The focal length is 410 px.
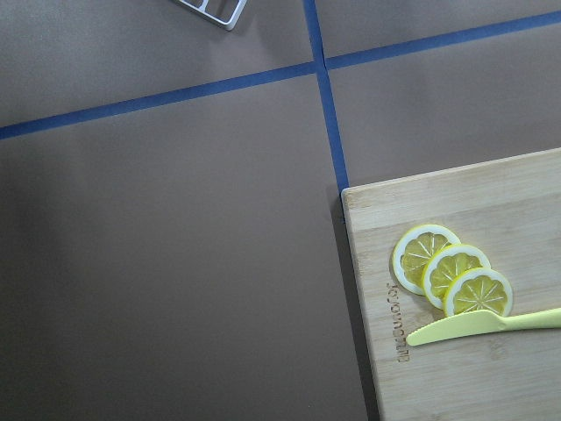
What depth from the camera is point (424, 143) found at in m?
0.34

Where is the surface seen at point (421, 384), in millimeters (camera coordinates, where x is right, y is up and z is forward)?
(118, -145, 343)

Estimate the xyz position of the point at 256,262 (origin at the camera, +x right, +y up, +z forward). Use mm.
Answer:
(-21, -43, 352)

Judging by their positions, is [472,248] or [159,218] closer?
[472,248]

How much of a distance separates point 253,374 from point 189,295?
8.9 cm

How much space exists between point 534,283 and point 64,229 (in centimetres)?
39.8

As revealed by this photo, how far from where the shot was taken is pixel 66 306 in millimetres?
354

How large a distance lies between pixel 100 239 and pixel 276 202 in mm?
155

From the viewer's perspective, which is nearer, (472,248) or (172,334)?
(472,248)

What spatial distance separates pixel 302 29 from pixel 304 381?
0.986 ft

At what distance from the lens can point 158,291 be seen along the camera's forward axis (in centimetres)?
35.3

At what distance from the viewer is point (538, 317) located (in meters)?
0.33

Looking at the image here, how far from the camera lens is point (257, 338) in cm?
35.5

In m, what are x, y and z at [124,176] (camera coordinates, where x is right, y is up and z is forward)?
(-0.133, 0.031, 0.348)

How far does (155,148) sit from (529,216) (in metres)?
0.32

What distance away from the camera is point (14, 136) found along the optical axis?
13.63 inches

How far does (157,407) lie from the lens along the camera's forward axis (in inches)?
14.04

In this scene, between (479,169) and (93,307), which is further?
(93,307)

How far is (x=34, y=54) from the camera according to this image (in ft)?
1.12

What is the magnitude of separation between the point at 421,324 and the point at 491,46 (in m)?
0.24

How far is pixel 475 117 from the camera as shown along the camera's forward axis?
13.45 inches
